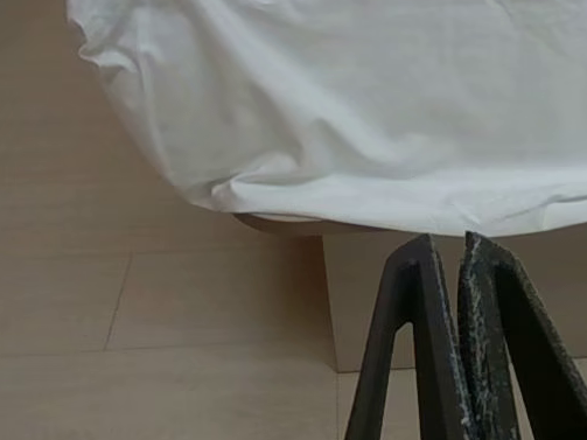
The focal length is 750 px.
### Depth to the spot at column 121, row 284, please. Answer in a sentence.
The depth is 1117 millimetres.

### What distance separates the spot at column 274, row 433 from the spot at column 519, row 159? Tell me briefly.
About 430 millimetres apart.

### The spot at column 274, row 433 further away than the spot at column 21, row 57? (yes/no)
no

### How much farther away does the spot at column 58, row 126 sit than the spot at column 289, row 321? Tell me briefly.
459 millimetres.

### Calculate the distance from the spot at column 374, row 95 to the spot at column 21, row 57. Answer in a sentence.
That's roughly 1254 millimetres.

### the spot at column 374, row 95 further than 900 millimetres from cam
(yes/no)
no

